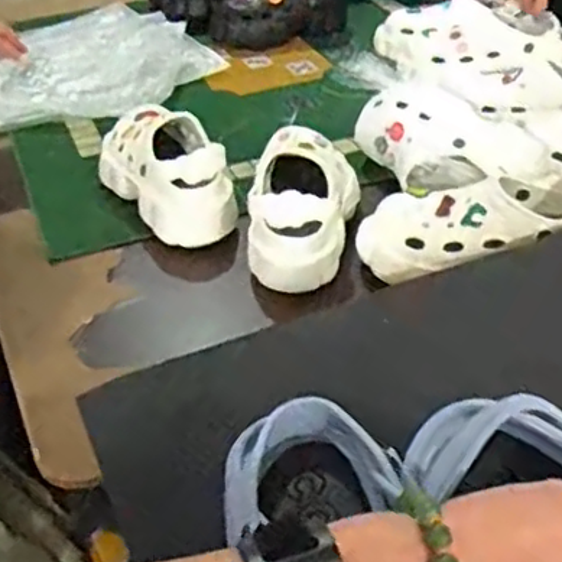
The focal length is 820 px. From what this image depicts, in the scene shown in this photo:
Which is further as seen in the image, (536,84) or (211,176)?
(536,84)

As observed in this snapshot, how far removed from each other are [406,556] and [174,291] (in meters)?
0.619

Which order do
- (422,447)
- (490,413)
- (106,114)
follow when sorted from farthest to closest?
(106,114) → (422,447) → (490,413)

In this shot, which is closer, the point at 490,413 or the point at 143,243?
the point at 490,413

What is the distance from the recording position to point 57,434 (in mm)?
810

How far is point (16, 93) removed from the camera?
1.144 m

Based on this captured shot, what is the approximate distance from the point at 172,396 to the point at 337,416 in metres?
0.231

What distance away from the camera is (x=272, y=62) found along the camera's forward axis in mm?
1351

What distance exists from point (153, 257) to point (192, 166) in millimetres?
114

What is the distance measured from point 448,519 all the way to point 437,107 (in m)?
0.725

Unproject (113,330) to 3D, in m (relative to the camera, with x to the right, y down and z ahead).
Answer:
(-0.178, 0.051, 0.861)

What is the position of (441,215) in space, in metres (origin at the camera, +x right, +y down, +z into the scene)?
(0.167, -0.069, 0.866)

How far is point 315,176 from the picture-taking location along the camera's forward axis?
93.9 cm

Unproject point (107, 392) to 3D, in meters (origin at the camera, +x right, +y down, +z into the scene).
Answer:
(-0.139, 0.089, 0.653)

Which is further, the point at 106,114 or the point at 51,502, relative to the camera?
the point at 106,114

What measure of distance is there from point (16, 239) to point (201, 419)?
46.5 centimetres

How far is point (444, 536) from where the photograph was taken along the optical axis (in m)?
0.326

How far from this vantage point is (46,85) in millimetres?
1208

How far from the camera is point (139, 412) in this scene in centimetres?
67.8

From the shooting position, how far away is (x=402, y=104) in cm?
101.0

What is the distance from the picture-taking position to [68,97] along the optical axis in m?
1.194

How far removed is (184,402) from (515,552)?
0.410 meters

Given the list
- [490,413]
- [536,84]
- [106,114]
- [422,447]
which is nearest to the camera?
[490,413]
